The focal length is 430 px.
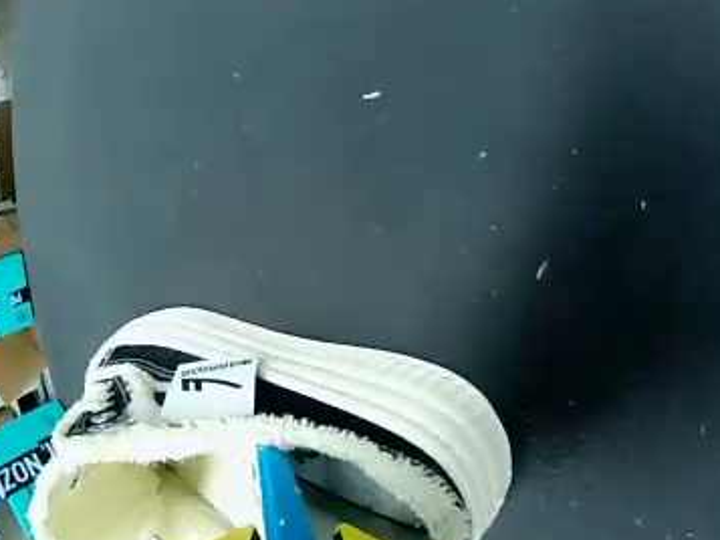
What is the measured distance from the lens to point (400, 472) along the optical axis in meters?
0.108

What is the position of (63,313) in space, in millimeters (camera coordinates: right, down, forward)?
(-315, 32, 374)

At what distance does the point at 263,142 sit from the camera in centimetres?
16.5

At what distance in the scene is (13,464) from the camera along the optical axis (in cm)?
35.9

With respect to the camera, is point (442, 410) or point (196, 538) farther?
point (196, 538)

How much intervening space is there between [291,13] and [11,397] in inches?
68.95

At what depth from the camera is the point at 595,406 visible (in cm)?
11.5

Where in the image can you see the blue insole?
(279, 506)

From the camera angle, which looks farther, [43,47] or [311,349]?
[43,47]

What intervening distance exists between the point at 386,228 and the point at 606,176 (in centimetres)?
7.5

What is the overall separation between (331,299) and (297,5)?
118mm

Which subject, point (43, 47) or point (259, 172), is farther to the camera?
point (43, 47)

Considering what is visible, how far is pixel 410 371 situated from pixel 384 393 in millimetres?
15

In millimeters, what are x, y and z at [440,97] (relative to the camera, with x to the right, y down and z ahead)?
(26, -54, 123)

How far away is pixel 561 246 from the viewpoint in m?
0.114

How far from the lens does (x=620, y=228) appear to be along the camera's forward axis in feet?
0.337

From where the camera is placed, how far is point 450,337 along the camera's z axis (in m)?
0.140

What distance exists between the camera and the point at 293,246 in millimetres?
170
